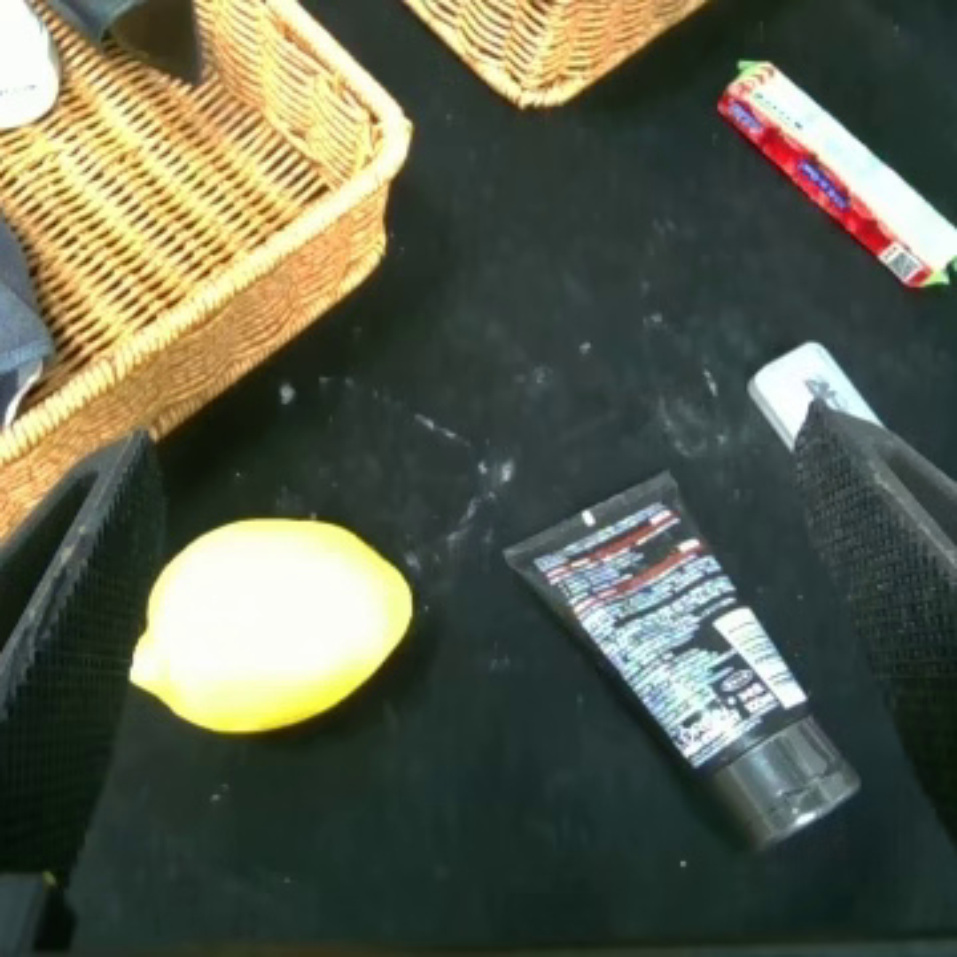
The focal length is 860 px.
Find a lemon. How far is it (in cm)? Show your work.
Location: (280, 607)
Endpoints: (189, 720), (342, 529)
Span in the image = sqrt((342 - 189)^2 + (720 - 529)^2) = 245 px
Physical span: about 7.3 cm
Depth = focal length * physical span / span in the image = 860 * 7.3 / 245 = 25.6 cm
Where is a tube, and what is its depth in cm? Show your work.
Location: (623, 570)
Endpoints: (585, 511), (786, 836)
Span in the image = sqrt((786 - 585)^2 + (836 - 511)^2) = 382 px
Physical span: about 12.9 cm
Depth = focal length * physical span / span in the image = 860 * 12.9 / 382 = 29.0 cm
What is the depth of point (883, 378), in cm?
37.7
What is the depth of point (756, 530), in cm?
34.4
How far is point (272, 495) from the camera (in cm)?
32.2
